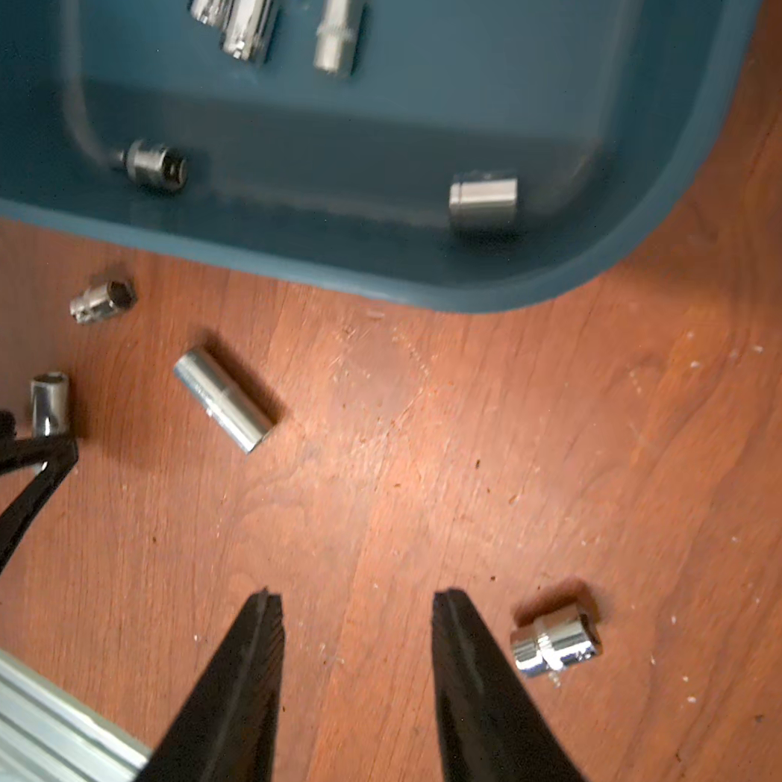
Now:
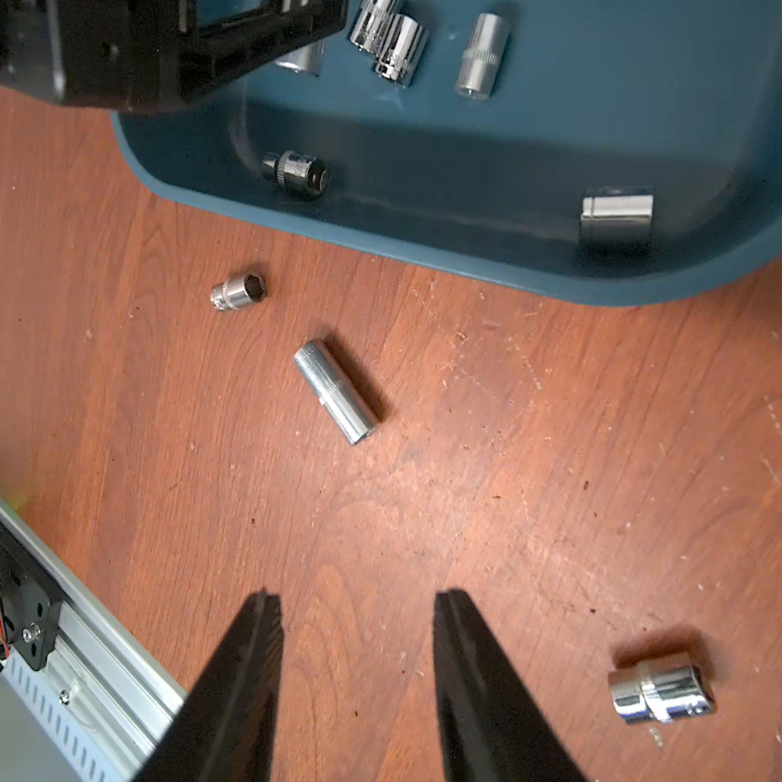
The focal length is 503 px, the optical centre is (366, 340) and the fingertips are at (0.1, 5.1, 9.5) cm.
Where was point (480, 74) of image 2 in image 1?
[336, 52]
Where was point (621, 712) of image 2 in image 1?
[523, 669]
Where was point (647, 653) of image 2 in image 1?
[542, 609]
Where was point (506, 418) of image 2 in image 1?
[398, 407]
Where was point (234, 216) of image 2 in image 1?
[81, 232]
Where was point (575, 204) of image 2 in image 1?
[444, 189]
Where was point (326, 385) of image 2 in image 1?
[213, 394]
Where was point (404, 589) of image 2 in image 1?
[317, 584]
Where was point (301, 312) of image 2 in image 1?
[177, 317]
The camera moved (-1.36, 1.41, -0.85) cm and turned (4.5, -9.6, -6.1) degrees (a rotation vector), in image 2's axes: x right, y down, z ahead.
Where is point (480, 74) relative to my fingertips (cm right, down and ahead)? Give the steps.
In image 1: (336, 52)
Lens distortion: small
Corrected for the turn = (336, 52) rotated by (-4.5, 9.6, 6.1) degrees = (448, 103)
Disparity in x = 448 - 480 = -32 px
Pixels from centre = 448 - 366 = 82 px
Depth = (focal length * move right - pixels from centre * move ahead) / disparity = (503 * (-1.36) - 82 * (-0.85)) / (-32) = (-684.08 - (-69.7)) / (-32) = -614.38 / (-32) = 19.2 cm
Right of the camera: about 4.4 cm
Down from the camera: about -9.5 cm
From the fingertips = (right, down, depth) - fingertips = (4.4, -9.5, 19.2) - (0.1, 5.1, 9.5) = (4.3, -14.6, 9.7) cm
Between the fingers? no
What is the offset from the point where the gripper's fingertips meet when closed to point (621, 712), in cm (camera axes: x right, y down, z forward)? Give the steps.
In image 1: (523, 669)
Lens distortion: small
Corrected for the turn = (523, 669) rotated by (-4.5, 9.6, 6.1) degrees = (590, 776)
Disparity in y = 776 - 712 = 64 px
Pixels from centre = 776 - 340 = 436 px
Depth = (focal length * move down - pixels from centre * move ahead) / disparity = (503 * 1.41 - 436 * (-0.85)) / 64 = (709.23 - (-370.6)) / 64 = 1079.83 / 64 = 16.9 cm
Right of the camera: about 8.6 cm
Down from the camera: about 11.7 cm
From the fingertips = (right, down, depth) - fingertips = (8.6, 11.7, 16.9) - (0.1, 5.1, 9.5) = (8.5, 6.6, 7.4) cm
Between the fingers? no
